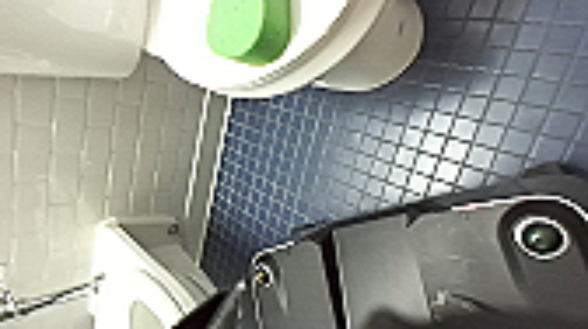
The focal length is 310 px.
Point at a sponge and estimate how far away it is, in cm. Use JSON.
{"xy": [246, 26], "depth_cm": 40.3}
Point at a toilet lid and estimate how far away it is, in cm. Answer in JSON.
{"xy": [176, 43], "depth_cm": 60.7}
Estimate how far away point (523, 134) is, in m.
0.632
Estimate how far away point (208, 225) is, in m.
1.328
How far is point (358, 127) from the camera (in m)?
0.861
